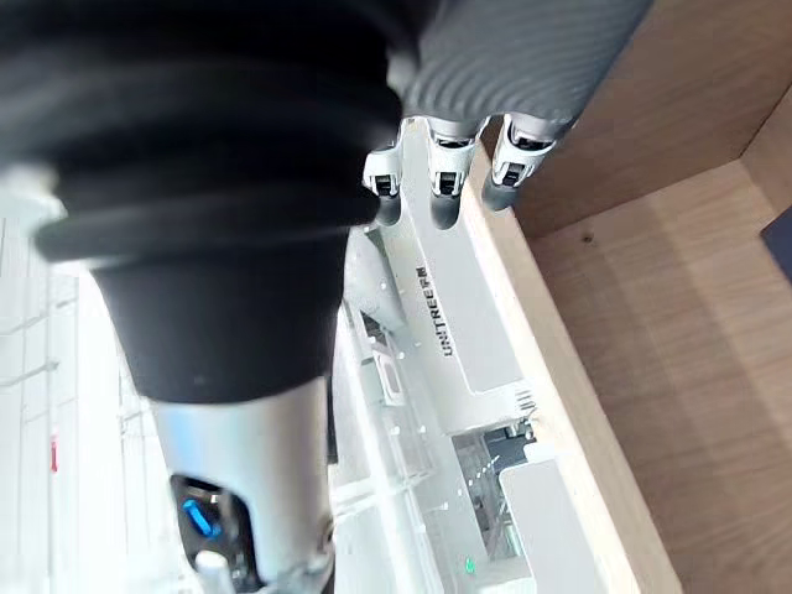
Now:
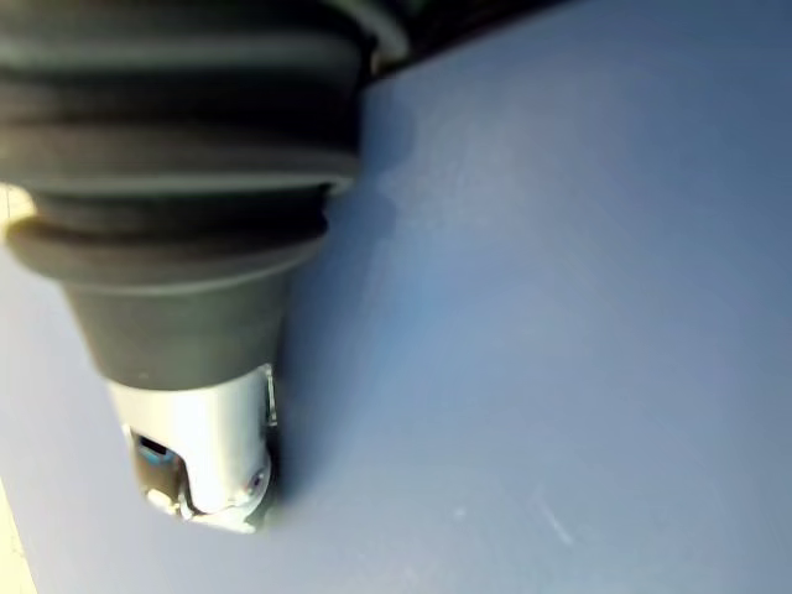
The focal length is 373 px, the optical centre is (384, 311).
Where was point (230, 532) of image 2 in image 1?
out of view
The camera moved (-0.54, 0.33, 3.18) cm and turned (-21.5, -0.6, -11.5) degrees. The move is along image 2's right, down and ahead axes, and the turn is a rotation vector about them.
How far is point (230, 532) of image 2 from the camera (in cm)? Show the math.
Same point in image 1: out of view, so can't triangulate
Estimated depth ≈ 20.3 cm
